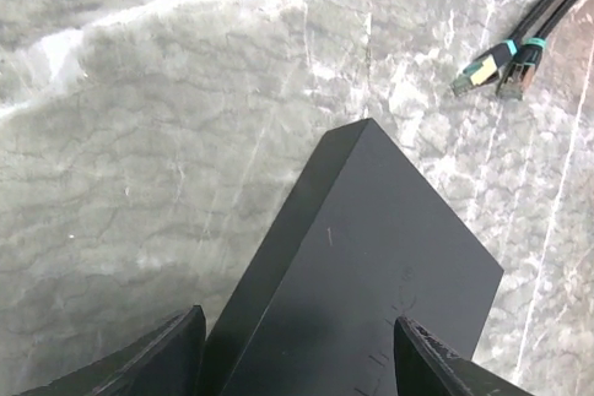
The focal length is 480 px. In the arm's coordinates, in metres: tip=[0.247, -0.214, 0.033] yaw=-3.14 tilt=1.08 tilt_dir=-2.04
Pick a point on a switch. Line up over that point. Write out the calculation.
Switch: pixel (357, 340)
Going straight down, the gripper lands at: (299, 326)
Gap right in the picture ≈ 0.023 m
Gap up in the picture ≈ -0.006 m
Picture right, in the arm's axes = (cos(yaw), sin(yaw)) = (cos(-3.14), sin(-3.14)) = (-1.000, -0.002)
Picture up, in the arm's axes = (-sin(yaw), cos(yaw)) = (0.002, -1.000)
Move = gap right · picture right + gap up · picture up = 0.023 · (-1.000, -0.002) + (-0.006) · (0.002, -1.000) = (-0.023, 0.006) m
Goal = tip + move = (0.247, -0.214) + (-0.023, 0.006) = (0.224, -0.208) m
Distance to move = √((-0.023)² + 0.006²) = 0.024 m
Already lined up (within 0.02 m)? 0.024 ≥ 0.02, so no
